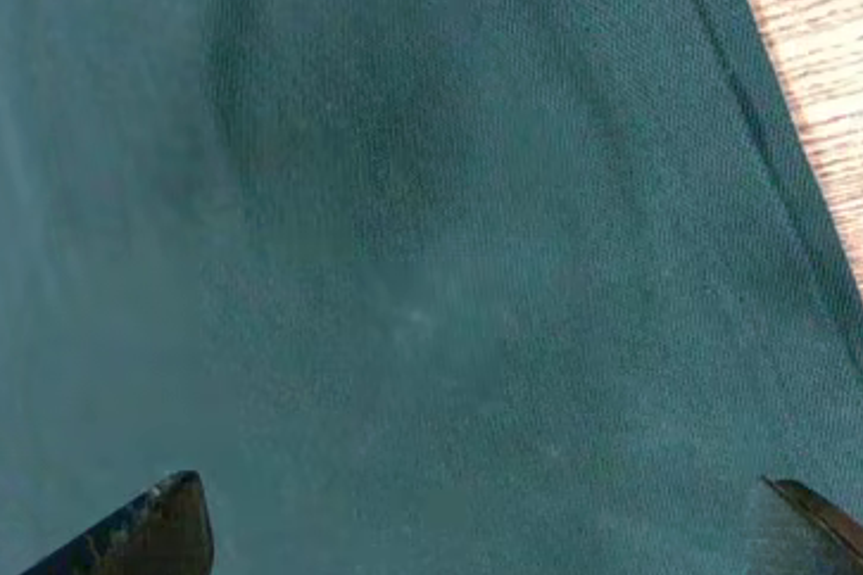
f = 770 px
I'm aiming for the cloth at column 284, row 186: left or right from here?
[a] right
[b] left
[b]

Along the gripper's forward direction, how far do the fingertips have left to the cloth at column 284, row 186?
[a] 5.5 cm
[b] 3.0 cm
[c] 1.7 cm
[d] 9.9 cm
[d]

